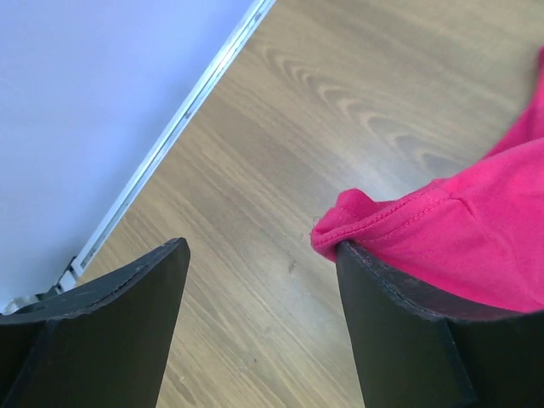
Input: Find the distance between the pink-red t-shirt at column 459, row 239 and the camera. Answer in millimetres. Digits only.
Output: 207
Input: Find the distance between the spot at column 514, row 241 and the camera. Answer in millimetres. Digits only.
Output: 201
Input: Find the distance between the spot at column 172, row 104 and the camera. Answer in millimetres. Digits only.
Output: 361
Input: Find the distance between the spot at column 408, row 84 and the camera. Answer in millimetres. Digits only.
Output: 250
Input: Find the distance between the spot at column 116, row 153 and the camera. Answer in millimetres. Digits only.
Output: 362
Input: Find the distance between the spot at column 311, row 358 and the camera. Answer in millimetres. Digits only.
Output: 260
